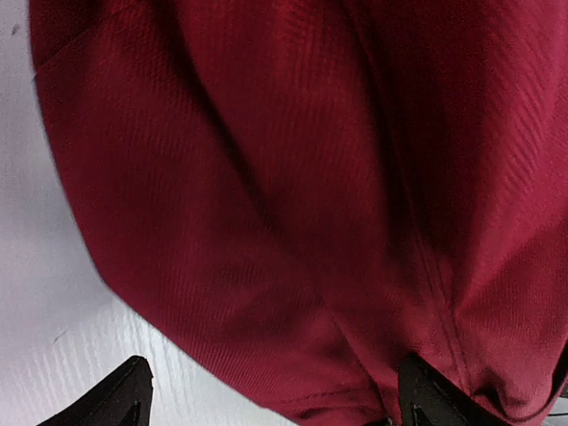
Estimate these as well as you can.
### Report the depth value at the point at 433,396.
That's 0.071 m.

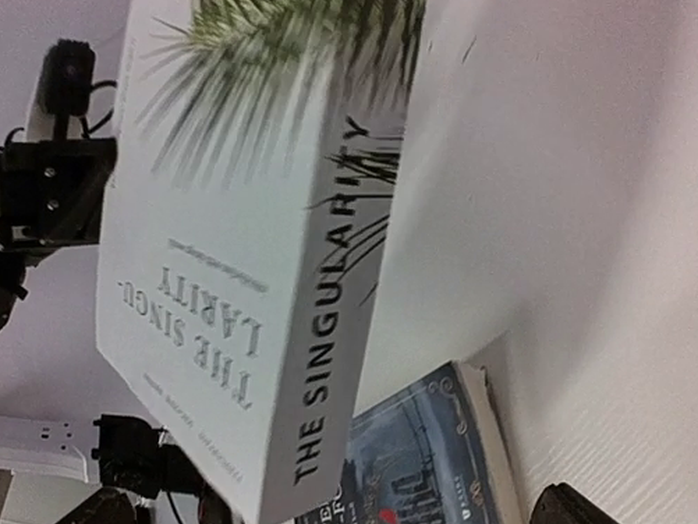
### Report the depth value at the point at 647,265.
That's 0.199 m.

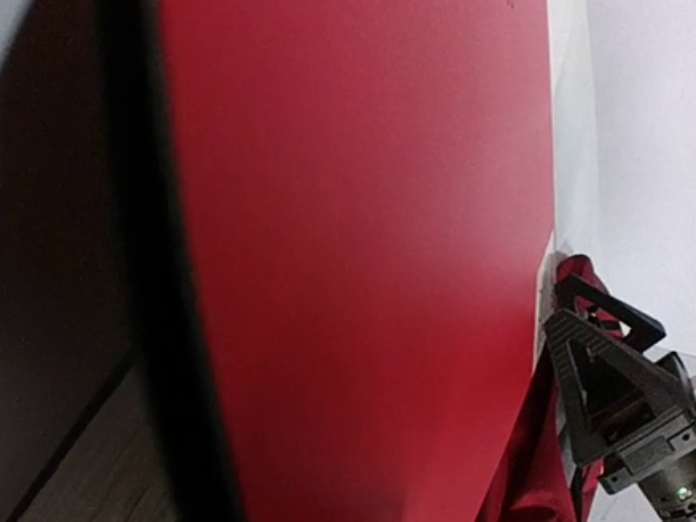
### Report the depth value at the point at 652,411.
That's 0.244 m.

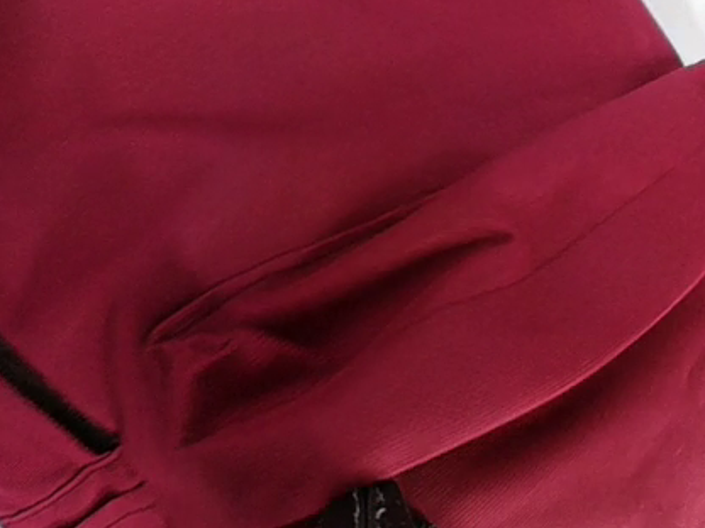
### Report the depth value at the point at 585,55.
That's 0.199 m.

